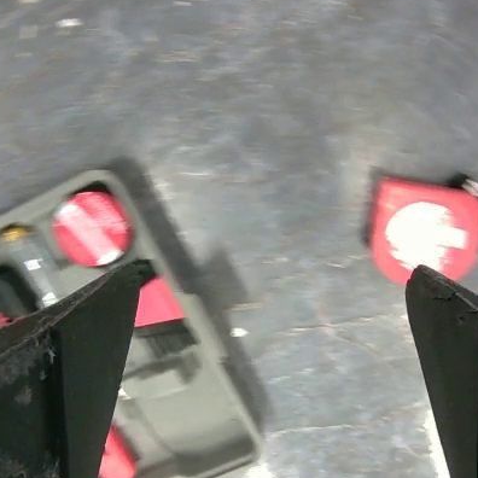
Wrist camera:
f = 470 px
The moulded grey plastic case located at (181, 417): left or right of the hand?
Left.
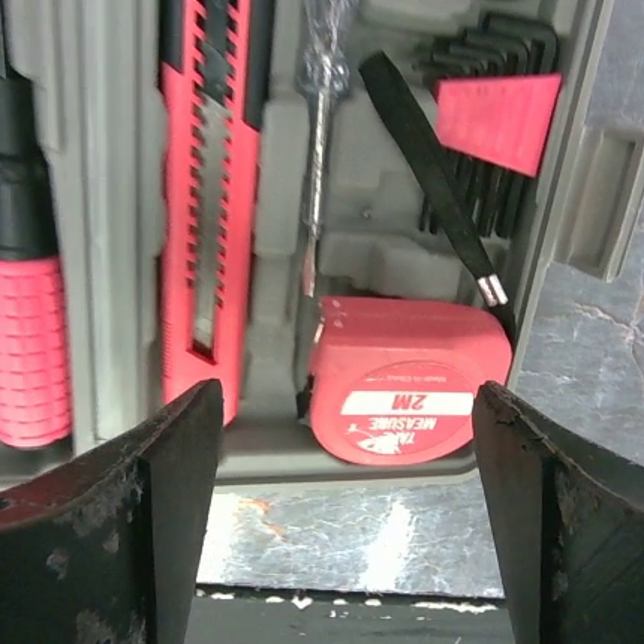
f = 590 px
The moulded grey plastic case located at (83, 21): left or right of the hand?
Left.
